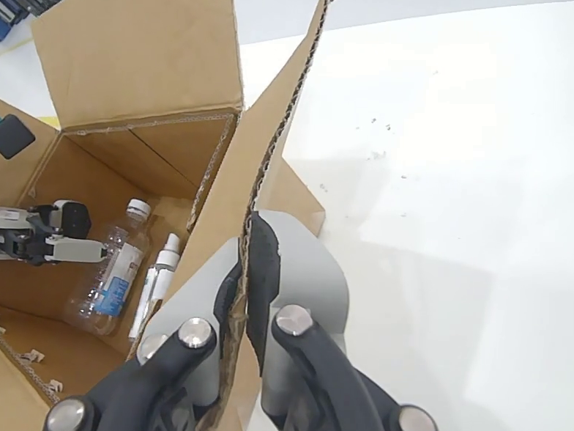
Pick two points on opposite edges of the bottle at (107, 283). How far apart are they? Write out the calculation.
True size ≈ 17.1 cm
Endpoints: (85, 329), (148, 205)
Size in pixels = √((148 - 85)² + (329 - 205)²) = 139 px
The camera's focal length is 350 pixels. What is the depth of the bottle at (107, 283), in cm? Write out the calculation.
Distance from the camera = focal length × true size / size in pixels = 350 × 17.1 / 139 = 43.1 cm
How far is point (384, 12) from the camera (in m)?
1.317
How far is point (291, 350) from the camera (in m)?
0.078
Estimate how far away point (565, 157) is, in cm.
22.6
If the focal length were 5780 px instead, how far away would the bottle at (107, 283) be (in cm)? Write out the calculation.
Distance from the camera = focal length × true size / size in pixels = 5780 × 17.1 / 139 = 711.1 cm
